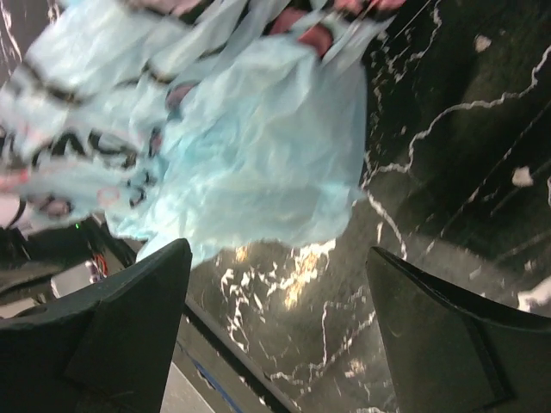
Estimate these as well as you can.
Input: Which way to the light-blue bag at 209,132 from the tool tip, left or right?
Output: Left.
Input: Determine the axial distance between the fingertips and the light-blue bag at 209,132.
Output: 2.1 centimeters along the approach axis.
